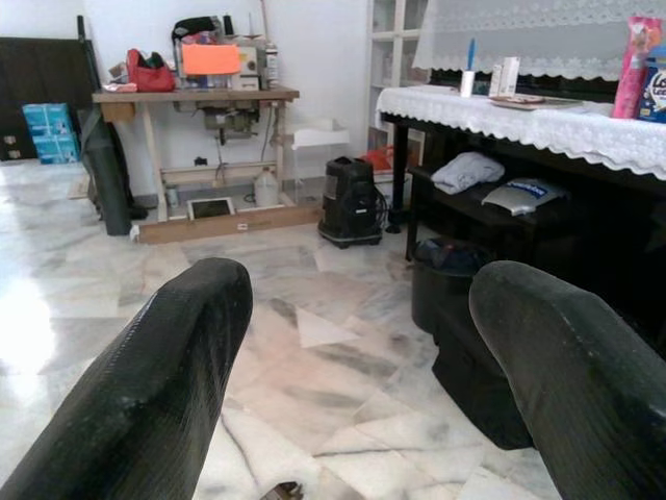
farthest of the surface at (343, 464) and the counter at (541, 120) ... the counter at (541, 120)
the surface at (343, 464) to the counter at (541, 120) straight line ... 113.6 centimetres
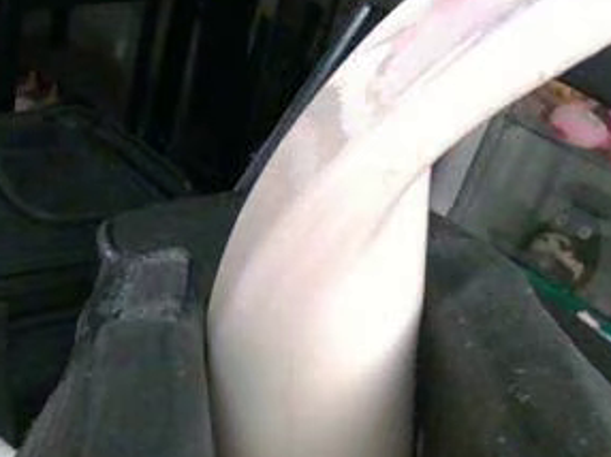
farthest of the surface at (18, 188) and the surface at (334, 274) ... the surface at (18, 188)
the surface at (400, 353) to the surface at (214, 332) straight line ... 1.6 centimetres
